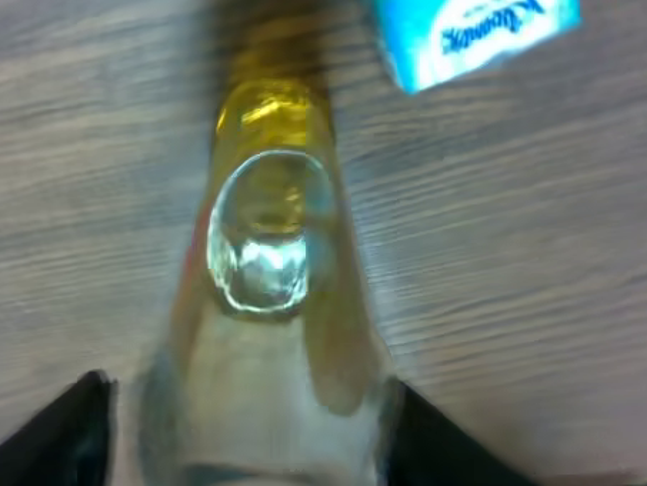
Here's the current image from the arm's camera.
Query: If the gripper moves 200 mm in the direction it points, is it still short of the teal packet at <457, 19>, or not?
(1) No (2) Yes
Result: 1
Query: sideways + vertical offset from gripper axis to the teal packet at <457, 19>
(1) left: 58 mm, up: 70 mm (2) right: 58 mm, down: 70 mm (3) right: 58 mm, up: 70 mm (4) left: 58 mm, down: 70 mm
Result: 3
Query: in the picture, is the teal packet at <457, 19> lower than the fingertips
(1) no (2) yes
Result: 1
